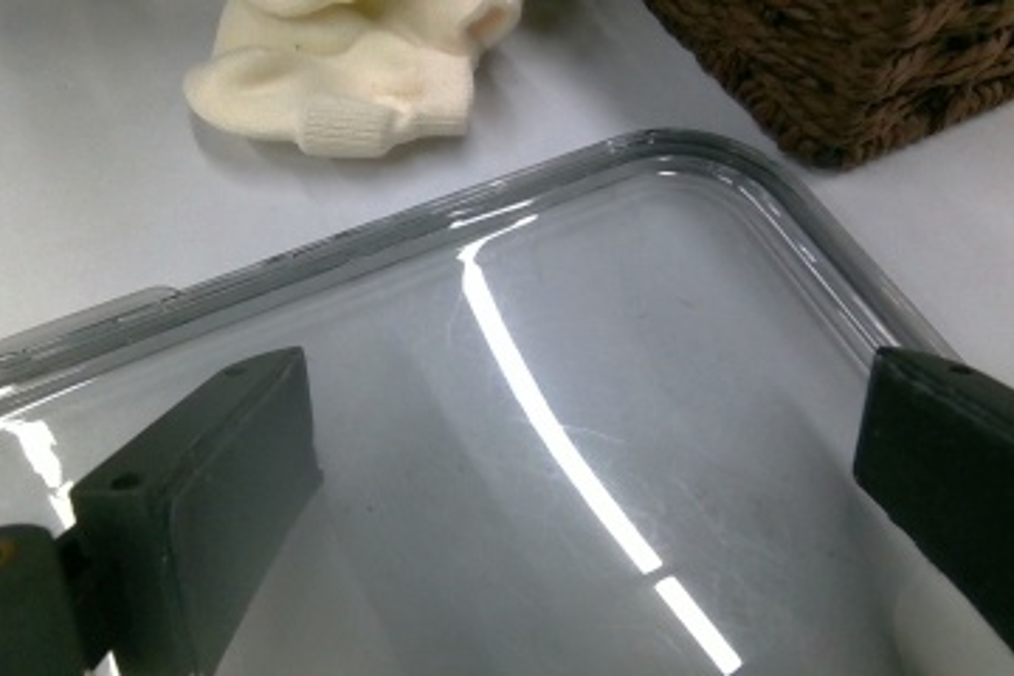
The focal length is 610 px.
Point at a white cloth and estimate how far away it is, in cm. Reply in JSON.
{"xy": [336, 77], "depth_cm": 14.1}
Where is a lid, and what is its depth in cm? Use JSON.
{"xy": [590, 336], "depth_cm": 11.8}
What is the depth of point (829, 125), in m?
0.124
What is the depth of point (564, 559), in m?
0.098
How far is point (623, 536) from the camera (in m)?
0.100
